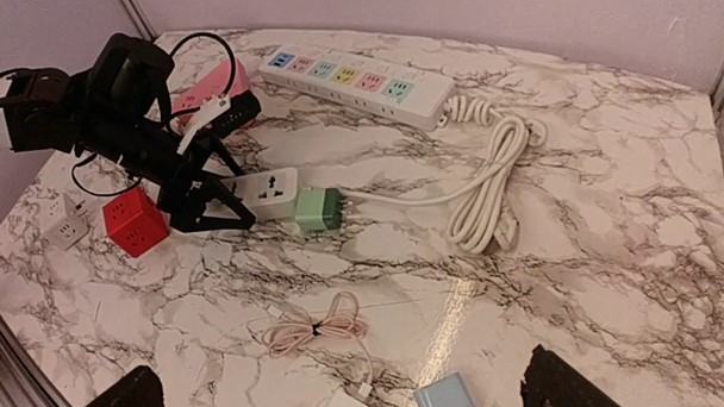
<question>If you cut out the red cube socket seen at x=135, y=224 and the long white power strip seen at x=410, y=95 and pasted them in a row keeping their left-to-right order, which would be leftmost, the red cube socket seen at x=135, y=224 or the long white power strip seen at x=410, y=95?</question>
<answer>the red cube socket</answer>
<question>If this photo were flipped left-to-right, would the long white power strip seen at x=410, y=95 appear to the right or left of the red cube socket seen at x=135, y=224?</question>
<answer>left</answer>
